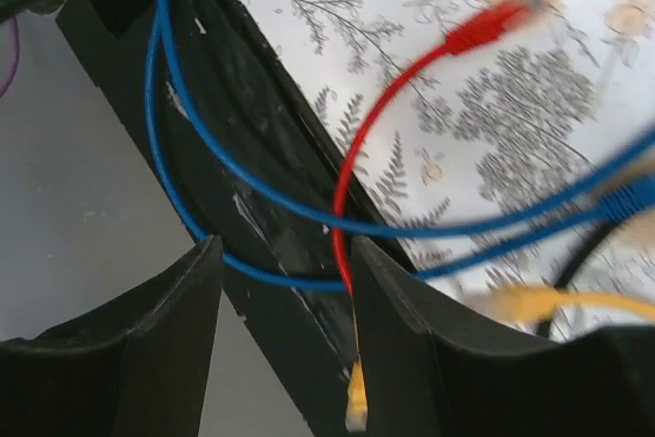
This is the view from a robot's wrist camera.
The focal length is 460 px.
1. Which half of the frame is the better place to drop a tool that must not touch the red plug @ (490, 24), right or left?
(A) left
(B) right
(A) left
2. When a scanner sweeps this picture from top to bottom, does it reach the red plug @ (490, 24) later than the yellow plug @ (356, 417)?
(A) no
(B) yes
(A) no
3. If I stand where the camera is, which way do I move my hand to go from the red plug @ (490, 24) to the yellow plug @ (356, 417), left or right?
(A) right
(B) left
(B) left
